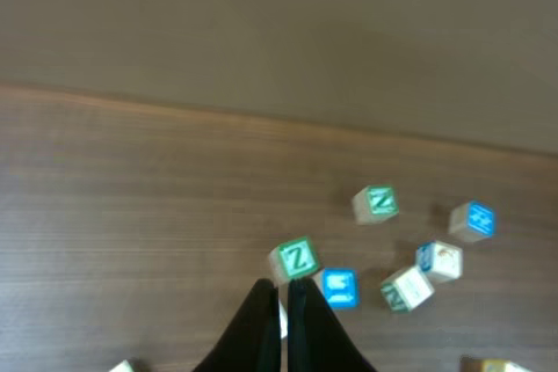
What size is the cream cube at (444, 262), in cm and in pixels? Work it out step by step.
True size ~ 4.2 cm
Edges: (417, 262), (462, 262)
Size in the image = 462 - 417 = 45 px
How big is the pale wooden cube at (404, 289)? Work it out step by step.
True size ~ 4.1 cm
Edges: (388, 301), (424, 277)
Size in the image = sqrt((424 - 388)**2 + (301 - 277)**2) = 43 px
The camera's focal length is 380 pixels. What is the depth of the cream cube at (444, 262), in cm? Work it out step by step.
Depth = focal length * true size / size in the image = 380 * 4.2 / 45 = 35.5 cm
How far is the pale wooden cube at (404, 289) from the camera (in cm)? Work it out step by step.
Depth = focal length * true size / size in the image = 380 * 4.1 / 43 = 36.2 cm
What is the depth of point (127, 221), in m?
0.336
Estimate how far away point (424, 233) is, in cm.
40.2
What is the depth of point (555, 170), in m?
0.487
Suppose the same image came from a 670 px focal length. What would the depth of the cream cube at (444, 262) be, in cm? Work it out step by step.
Depth = focal length * true size / size in the image = 670 * 4.2 / 45 = 62.5 cm
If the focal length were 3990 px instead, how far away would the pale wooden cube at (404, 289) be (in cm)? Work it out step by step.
Depth = focal length * true size / size in the image = 3990 * 4.1 / 43 = 380.4 cm
